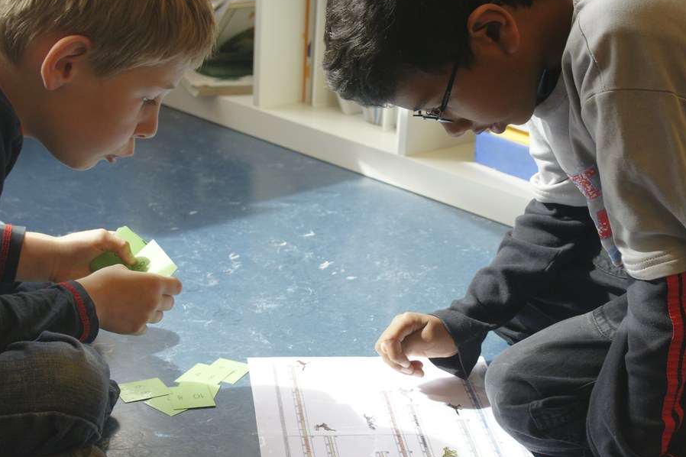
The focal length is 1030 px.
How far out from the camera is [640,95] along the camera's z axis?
90 centimetres

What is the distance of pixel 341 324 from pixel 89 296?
0.41m

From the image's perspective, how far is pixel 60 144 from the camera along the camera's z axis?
1.03 metres

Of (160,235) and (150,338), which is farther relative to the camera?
(160,235)

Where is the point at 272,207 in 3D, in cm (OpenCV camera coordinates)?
(-12, -4, 176)

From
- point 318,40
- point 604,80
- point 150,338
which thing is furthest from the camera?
point 318,40

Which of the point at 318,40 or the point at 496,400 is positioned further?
the point at 318,40

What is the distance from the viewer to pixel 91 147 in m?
1.03

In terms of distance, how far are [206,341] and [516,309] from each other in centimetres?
39

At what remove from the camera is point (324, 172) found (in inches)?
76.6

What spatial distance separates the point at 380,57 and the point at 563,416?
43cm

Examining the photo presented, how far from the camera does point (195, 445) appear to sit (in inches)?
43.2

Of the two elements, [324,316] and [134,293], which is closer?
[134,293]

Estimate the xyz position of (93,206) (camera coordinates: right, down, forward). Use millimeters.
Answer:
(-410, -36, 1697)

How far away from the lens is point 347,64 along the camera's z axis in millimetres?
1008

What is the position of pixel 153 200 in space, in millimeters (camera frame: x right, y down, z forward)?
(-322, -47, 1750)

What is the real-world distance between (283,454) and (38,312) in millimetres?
291

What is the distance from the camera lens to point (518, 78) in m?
1.02

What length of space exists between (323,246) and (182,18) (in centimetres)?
66

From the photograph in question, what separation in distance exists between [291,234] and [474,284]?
1.46ft

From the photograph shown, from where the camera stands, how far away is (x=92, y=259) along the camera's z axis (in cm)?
120

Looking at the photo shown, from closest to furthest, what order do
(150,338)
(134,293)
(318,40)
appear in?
(134,293)
(150,338)
(318,40)

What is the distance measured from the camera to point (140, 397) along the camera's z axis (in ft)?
3.85
